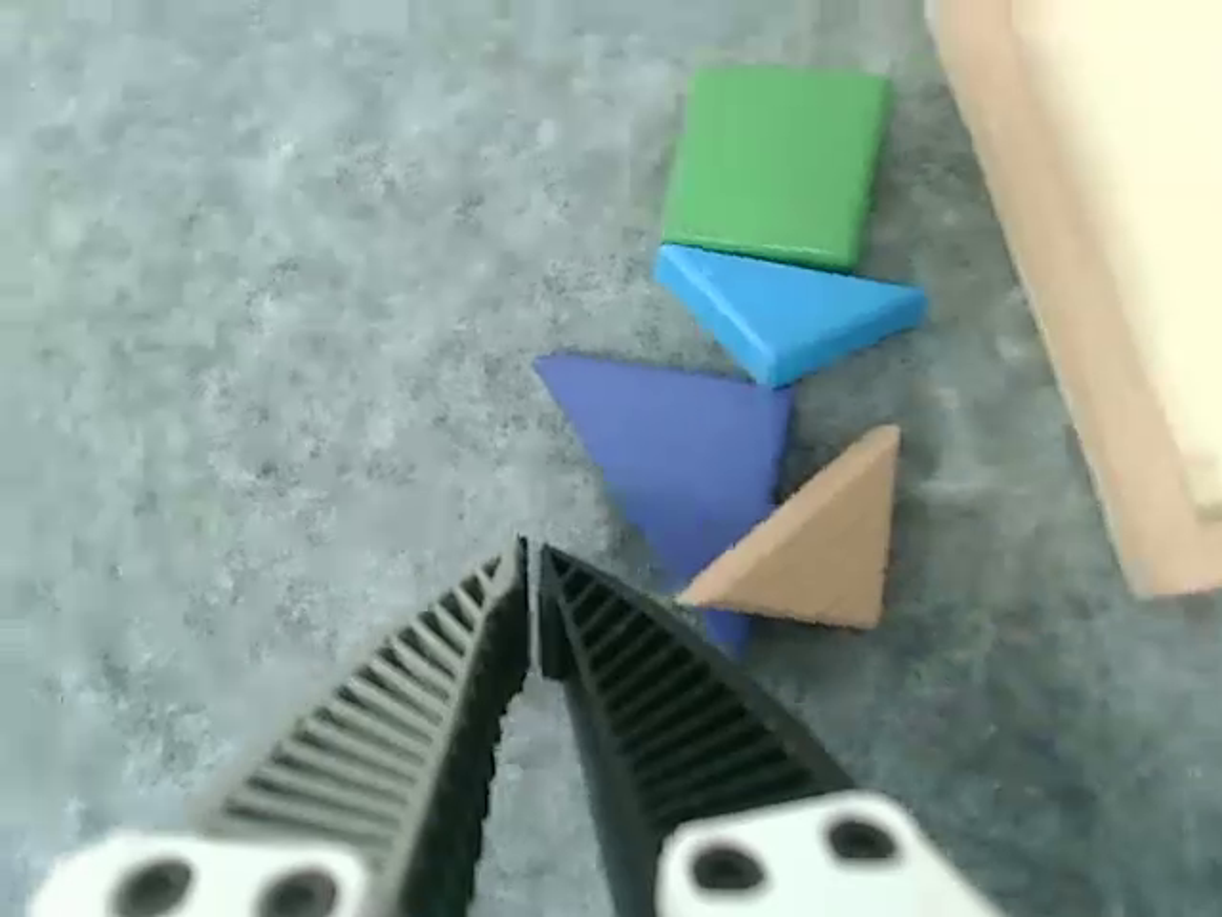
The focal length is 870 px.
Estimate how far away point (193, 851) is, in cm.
7.2
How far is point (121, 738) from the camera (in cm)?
14.7
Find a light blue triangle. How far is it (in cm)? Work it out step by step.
Location: (787, 319)
Edges: (773, 387), (795, 266)
Apparent size = √((795 - 773)² + (387 - 266)²) = 123 px
Actual size ≈ 1.9 cm
Depth = focal length · actual size / apparent size = 870 · 1.9 / 123 = 13.4 cm
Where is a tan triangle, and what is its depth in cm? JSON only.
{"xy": [812, 562], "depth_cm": 12.7}
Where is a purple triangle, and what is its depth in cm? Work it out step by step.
Location: (684, 447)
Edges: (604, 475), (753, 386)
Apparent size = √((753 - 604)² + (475 - 386)²) = 174 px
Actual size ≈ 2.8 cm
Depth = focal length · actual size / apparent size = 870 · 2.8 / 174 = 14.0 cm
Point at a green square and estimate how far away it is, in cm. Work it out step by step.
Location: (778, 148)
Edges: (680, 143), (872, 176)
Apparent size = √((872 - 680)² + (176 - 143)²) = 195 px
Actual size ≈ 3.1 cm
Depth = focal length · actual size / apparent size = 870 · 3.1 / 195 = 13.8 cm
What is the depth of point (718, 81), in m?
0.14
